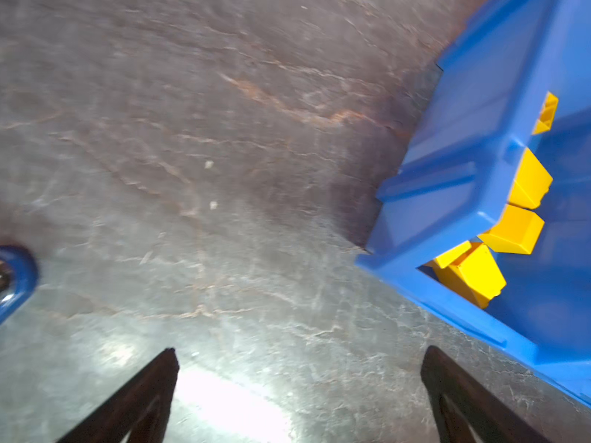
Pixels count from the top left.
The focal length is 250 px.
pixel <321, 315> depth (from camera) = 20.4 centimetres
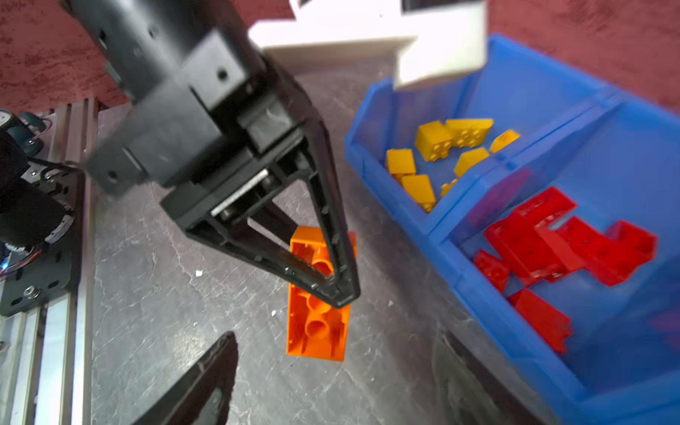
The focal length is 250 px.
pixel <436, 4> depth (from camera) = 8.7 centimetres
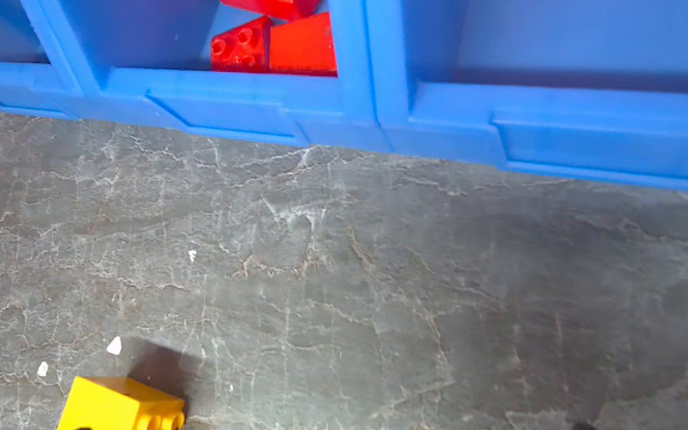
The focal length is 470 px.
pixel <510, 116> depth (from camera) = 15.5 centimetres
